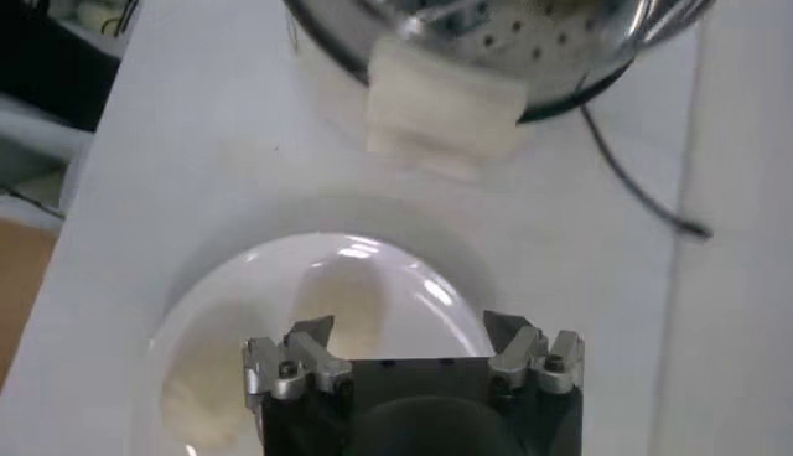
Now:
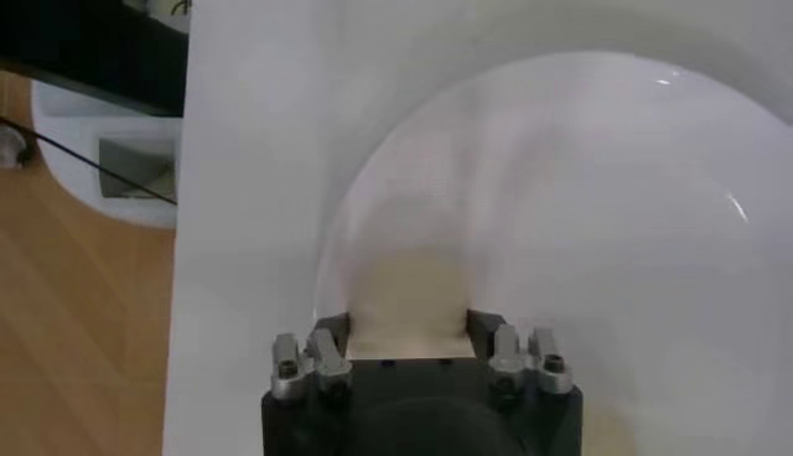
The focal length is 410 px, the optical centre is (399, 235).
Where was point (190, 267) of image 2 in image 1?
[44, 322]
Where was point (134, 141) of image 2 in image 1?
[25, 139]
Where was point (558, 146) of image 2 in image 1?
[343, 290]
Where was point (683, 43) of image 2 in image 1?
[442, 236]
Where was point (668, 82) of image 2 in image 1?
[416, 266]
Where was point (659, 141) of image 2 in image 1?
[407, 300]
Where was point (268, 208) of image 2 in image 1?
[124, 288]
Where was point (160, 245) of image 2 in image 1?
[27, 241]
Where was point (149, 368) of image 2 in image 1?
out of view
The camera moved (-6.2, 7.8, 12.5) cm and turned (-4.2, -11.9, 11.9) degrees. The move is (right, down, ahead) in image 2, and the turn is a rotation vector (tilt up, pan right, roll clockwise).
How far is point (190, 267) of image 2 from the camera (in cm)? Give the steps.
Same point in image 1: (44, 322)
Lens distortion: small
Without the rotation = (44, 322) rotated by (4.2, 11.9, -11.9) degrees = (193, 335)
Disparity in y = 335 - 267 = 68 px
Pixels from centre = 335 - 235 = 100 px
Depth = (focal length * move down - pixels from centre * move ahead) / disparity = (410 * 7.8 - 100 * 12.5) / 68 = (3198 - 1250) / 68 = 1948 / 68 = 28.6 cm
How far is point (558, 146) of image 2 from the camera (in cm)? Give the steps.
Same point in image 1: (343, 290)
Lens distortion: small
Without the rotation = (343, 290) rotated by (4.2, 11.9, -11.9) degrees = (437, 261)
Disparity in x = 437 - 558 = -121 px
Pixels from centre = 437 - 399 = 38 px
Depth = (focal length * move right - pixels from centre * move ahead) / disparity = (410 * (-6.2) - 38 * 12.5) / (-121) = (-2542 - 475) / (-121) = -3017 / (-121) = 24.9 cm
